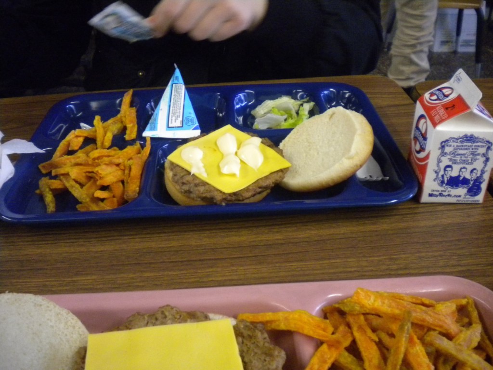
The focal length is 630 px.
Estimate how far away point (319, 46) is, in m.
0.705
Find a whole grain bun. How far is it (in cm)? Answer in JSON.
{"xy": [194, 201], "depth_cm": 52.2}
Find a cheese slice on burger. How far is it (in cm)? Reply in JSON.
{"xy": [218, 156], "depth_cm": 54.2}
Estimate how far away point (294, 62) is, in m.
0.732
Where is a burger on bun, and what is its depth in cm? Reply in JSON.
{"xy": [224, 168], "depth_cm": 52.1}
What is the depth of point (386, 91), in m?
0.683
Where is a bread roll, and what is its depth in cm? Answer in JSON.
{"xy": [326, 150], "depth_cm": 56.2}
